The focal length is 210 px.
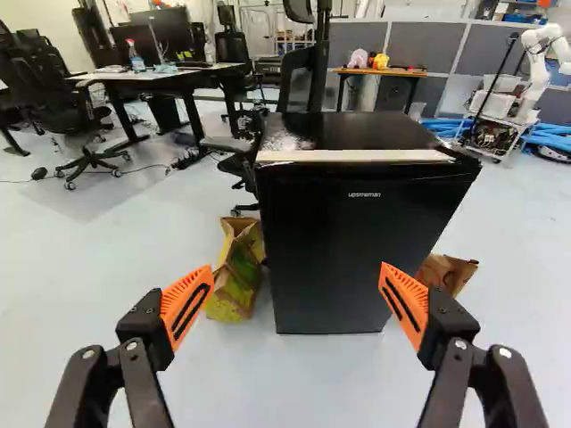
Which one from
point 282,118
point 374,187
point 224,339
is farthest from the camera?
point 224,339

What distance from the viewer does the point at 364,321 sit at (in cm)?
84.4

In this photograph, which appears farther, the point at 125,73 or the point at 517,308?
the point at 125,73

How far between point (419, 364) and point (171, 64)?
2663mm

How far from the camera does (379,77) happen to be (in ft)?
8.981

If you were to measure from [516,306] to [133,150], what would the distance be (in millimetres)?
3542

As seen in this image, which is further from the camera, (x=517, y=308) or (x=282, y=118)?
(x=517, y=308)

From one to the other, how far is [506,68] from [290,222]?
323.5 cm

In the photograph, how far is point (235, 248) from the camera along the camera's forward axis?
0.976m

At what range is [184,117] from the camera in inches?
133.50

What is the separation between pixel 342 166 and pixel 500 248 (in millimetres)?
1478

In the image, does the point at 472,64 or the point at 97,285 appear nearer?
the point at 97,285

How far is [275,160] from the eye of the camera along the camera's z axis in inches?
17.09

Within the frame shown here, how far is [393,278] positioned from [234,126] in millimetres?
2715

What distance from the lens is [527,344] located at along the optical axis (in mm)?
878

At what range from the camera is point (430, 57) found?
242.9 centimetres

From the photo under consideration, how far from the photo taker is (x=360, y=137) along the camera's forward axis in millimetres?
532

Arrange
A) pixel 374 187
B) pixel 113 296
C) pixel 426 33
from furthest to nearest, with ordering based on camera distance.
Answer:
pixel 426 33 → pixel 113 296 → pixel 374 187

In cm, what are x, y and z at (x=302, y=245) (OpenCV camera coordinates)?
(2.1, 5.6, 55.6)

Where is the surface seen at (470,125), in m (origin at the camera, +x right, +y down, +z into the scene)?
(1.918, -1.082, 2.279)

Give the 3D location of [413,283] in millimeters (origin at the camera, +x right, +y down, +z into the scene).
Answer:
(83, 42, 148)

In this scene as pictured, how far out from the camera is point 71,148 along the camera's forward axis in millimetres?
1906

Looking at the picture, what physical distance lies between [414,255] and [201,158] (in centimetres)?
226.3
